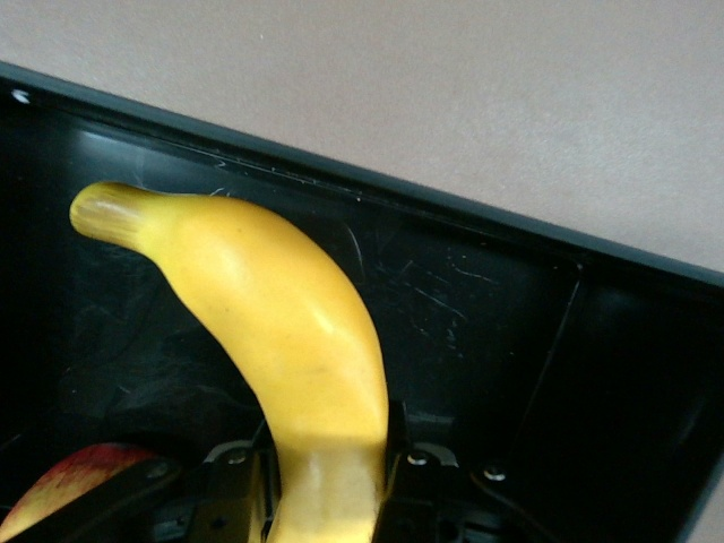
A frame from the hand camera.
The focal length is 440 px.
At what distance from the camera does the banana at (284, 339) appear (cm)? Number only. 11.6
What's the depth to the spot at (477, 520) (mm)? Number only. 105
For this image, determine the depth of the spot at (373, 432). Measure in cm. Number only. 12.5
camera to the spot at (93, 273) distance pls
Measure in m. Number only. 0.215
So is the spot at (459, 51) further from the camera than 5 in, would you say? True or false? True.
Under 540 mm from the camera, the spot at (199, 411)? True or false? True.
